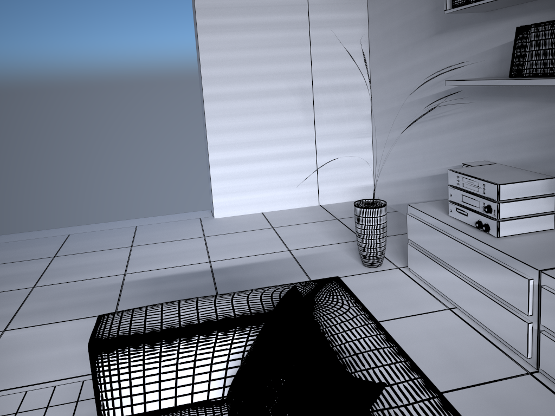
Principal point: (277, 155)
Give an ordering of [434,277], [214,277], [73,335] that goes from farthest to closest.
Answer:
[214,277], [434,277], [73,335]

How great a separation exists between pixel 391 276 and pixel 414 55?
183cm

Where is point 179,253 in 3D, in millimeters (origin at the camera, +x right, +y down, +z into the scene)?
(-772, 772, 3750)

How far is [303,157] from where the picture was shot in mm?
4751

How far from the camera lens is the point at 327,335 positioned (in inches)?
55.2

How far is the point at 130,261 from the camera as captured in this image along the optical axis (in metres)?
3.64

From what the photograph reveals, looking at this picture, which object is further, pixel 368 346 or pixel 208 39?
pixel 208 39

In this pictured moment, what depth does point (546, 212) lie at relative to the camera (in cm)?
238

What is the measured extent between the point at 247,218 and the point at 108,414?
312 centimetres

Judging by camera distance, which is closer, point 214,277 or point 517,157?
point 517,157

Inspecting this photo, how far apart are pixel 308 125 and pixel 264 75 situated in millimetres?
661

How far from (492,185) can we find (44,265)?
127 inches

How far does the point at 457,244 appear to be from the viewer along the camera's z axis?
2498mm

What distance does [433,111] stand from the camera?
12.1 feet

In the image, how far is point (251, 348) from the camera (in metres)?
1.38

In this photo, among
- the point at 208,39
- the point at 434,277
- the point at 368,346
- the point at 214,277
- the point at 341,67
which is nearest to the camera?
the point at 368,346

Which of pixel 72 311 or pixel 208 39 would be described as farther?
pixel 208 39

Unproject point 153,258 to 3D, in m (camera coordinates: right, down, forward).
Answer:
(-0.95, 0.80, 3.67)

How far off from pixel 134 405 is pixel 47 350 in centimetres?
125

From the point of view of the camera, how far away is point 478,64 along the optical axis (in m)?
3.10

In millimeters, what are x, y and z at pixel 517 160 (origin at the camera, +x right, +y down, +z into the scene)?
(1421, 34, 2824)

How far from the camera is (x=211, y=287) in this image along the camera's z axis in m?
3.09

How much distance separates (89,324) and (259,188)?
227 centimetres
